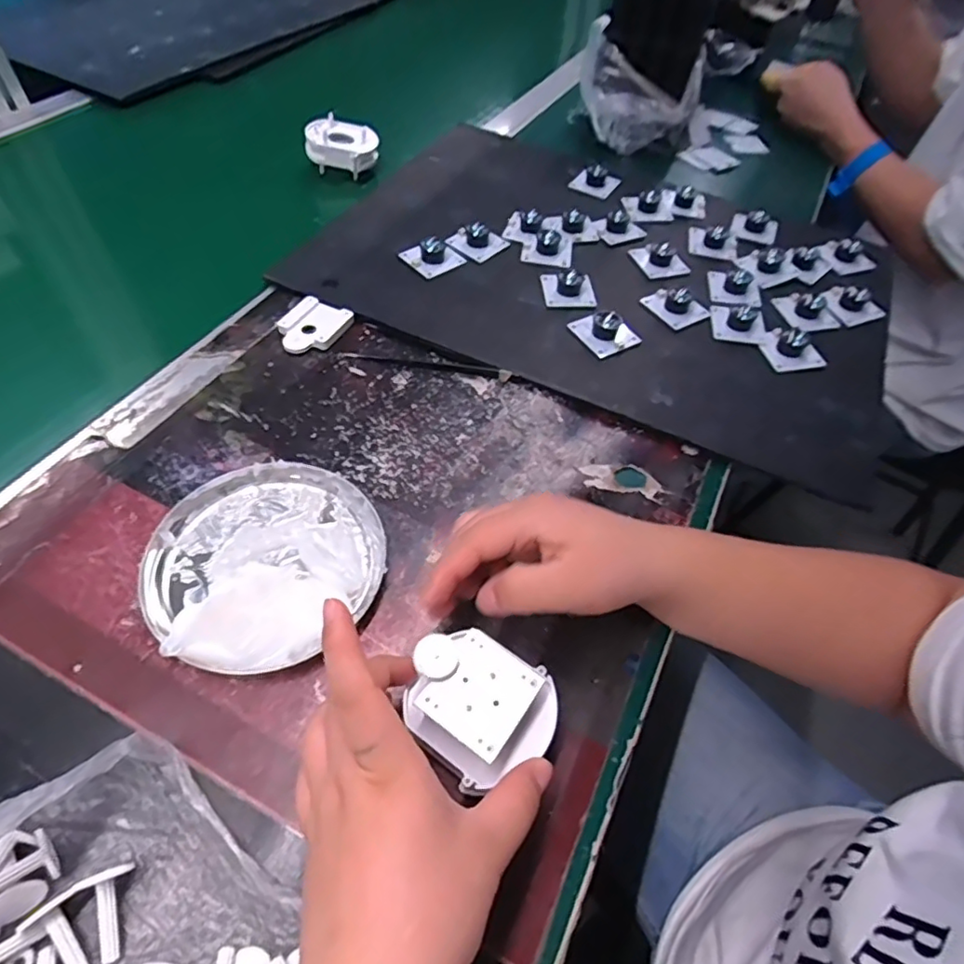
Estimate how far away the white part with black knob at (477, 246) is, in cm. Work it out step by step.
Edge pixels: (445, 242), (509, 246)
True size ≈ 5.8 cm
Size in pixels = √((509 − 445)² + (246 − 242)²) = 64 px
Focal length ≈ 590 px
Depth = focal length × true size ÷ size in pixels = 590 × 5.8 ÷ 64 = 53.5 cm
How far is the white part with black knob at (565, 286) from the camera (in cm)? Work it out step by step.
Edge pixels: (541, 288), (593, 289)
True size ≈ 4.3 cm
Size in pixels = √((593 − 541)² + (289 − 288)²) = 52 px
Depth = focal length × true size ÷ size in pixels = 590 × 4.3 ÷ 52 = 48.8 cm
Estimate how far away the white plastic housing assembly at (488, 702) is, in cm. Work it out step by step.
Edge pixels: (477, 629), (477, 796)
True size ≈ 7.6 cm
Size in pixels = 796 − 629 = 167 px
Depth = focal length × true size ÷ size in pixels = 590 × 7.6 ÷ 167 = 26.9 cm
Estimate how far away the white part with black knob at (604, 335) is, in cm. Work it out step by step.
Edge pixels: (567, 325), (641, 340)
True size ≈ 6.0 cm
Size in pixels = √((641 − 567)² + (340 − 325)²) = 76 px
Depth = focal length × true size ÷ size in pixels = 590 × 6.0 ÷ 76 = 46.6 cm
